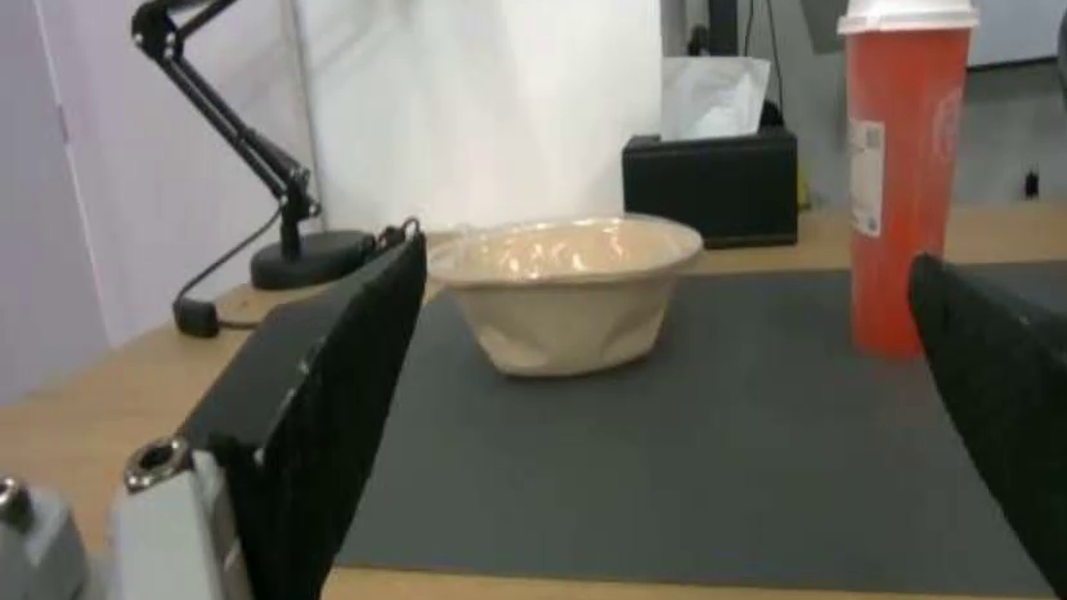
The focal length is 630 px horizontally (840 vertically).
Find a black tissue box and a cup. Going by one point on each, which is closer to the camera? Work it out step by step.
Black tissue box: pixel (731, 187), depth ~ 71.0 cm
Cup: pixel (908, 32), depth ~ 39.0 cm
Comparison: 39.0 < 71.0
Closer to the camera: cup
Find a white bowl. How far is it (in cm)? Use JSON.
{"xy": [560, 296], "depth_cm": 42.7}
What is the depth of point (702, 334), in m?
0.523
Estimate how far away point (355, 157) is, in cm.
94.1
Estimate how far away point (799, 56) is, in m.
2.808
